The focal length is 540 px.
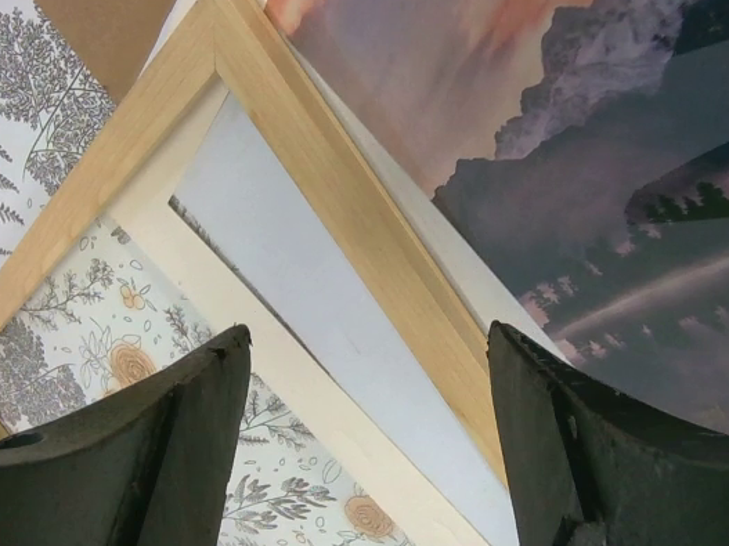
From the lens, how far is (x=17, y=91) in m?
0.28

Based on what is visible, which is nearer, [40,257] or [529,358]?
[529,358]

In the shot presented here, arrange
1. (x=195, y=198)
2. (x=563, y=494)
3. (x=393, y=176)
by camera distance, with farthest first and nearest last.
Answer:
(x=195, y=198) → (x=393, y=176) → (x=563, y=494)

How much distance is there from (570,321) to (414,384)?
0.07 m

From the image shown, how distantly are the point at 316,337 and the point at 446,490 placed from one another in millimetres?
92

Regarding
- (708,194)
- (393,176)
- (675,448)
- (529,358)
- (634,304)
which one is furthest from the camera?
(393,176)

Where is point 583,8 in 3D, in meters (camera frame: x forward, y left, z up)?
(0.156, -0.064, 0.078)

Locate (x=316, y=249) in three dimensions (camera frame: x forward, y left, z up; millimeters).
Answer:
(232, 20, 10)

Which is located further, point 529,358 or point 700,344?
point 700,344

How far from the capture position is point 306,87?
19.4cm

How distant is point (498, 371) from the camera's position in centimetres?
13.5

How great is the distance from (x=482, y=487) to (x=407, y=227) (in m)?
0.12

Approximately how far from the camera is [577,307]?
19.0 centimetres

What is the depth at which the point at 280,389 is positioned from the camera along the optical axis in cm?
27.3

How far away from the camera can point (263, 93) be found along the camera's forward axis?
0.20 meters

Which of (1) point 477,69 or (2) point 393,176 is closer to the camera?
(1) point 477,69

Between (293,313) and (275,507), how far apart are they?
0.13m

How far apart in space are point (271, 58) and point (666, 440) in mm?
171

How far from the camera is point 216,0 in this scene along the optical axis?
191 millimetres

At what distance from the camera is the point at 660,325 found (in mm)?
179

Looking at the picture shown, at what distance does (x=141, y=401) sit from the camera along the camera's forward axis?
9.1cm

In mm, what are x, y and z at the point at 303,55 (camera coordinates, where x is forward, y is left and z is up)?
(201, 23, 81)

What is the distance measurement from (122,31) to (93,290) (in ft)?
0.48
